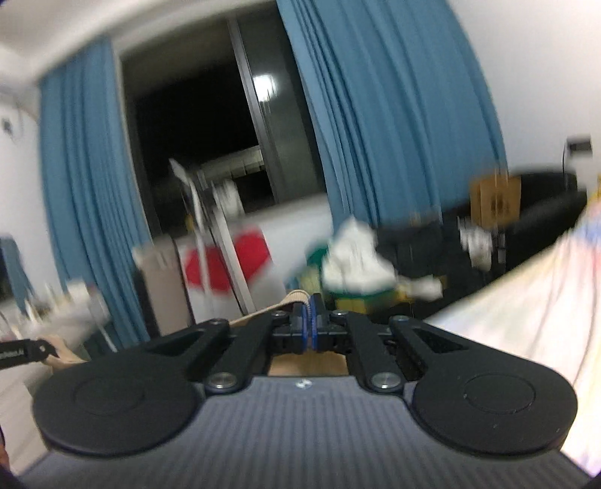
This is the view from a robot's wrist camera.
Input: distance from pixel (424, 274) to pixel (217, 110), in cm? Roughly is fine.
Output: ~165 centimetres.
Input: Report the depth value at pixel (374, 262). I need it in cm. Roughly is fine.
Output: ~112 centimetres.
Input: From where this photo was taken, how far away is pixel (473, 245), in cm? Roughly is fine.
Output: ~118 centimetres.
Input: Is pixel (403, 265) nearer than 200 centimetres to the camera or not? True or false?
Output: True.
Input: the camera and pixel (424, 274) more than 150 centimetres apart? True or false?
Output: False.
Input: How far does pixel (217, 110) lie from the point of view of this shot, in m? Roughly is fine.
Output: ~1.74 metres.
